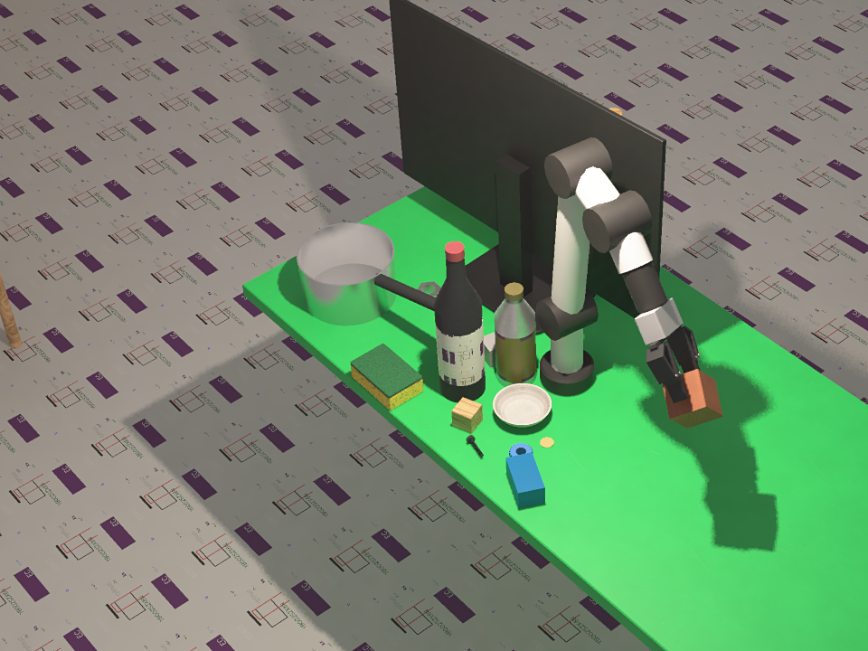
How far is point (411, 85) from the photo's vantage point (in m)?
2.85

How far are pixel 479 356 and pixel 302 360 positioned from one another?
1205 millimetres

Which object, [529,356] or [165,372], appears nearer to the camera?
[529,356]

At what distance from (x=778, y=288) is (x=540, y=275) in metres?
1.16

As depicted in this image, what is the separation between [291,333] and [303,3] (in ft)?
7.53

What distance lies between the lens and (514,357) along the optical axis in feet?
8.78

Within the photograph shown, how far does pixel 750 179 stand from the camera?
4.20m

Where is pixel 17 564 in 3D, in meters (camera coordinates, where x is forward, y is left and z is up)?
(3.397, 0.857, -0.492)

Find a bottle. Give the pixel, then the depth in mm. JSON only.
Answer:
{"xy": [459, 331], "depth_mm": 2599}

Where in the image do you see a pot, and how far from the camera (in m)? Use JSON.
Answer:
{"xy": [351, 265], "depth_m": 2.975}

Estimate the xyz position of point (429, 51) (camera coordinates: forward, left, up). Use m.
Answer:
(2.761, 0.008, 0.457)

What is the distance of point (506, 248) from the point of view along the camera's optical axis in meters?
2.83

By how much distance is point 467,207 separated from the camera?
9.553 feet

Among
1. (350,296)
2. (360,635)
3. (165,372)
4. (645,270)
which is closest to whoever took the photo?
(645,270)

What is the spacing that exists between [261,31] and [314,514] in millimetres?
1895

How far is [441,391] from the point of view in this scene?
272.2cm

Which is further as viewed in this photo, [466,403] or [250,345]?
[250,345]

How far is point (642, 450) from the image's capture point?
8.557ft

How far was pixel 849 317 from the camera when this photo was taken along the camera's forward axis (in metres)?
3.81
